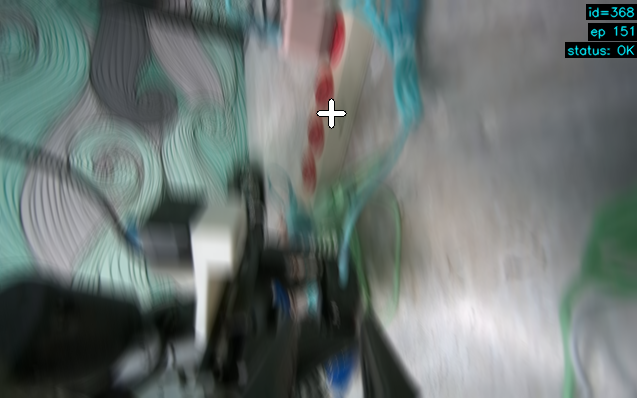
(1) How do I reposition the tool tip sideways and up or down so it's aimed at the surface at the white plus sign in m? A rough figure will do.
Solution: right 0.01, then up 0.06
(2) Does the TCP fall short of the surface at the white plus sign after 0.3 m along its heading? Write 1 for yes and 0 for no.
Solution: 0
